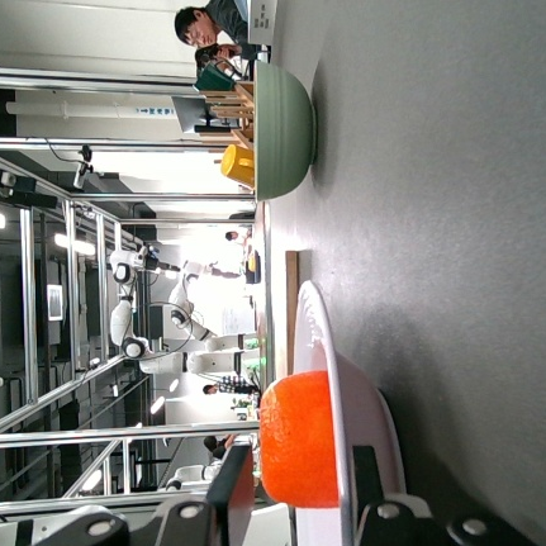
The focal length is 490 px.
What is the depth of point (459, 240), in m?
0.15
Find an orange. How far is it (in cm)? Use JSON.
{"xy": [297, 436], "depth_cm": 20.0}
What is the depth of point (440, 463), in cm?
17.3
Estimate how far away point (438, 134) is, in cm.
16.9
